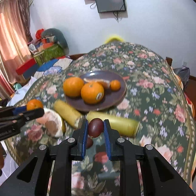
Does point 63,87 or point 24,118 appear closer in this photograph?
point 24,118

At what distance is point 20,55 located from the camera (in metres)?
1.124

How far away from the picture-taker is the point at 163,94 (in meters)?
0.249

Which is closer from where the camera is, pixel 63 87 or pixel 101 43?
pixel 63 87

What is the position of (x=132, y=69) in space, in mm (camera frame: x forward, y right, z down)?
(382, 153, -129)

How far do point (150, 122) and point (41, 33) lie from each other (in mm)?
2057

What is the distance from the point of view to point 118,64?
1.390 ft

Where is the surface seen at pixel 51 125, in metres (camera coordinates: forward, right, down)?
(0.205, -0.114, 0.068)

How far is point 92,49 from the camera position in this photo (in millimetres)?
1464

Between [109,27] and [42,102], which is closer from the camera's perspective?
[42,102]

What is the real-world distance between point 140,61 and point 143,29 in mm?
1042

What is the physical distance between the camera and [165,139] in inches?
6.35

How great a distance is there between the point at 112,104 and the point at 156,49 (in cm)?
144.2

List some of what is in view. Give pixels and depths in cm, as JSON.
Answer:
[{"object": "dark plum", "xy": [95, 127], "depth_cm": 11.7}]

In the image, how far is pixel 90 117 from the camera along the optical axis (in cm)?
19.0

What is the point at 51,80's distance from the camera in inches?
14.35

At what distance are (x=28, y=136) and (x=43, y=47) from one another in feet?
5.086

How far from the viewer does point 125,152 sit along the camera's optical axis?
0.202 feet
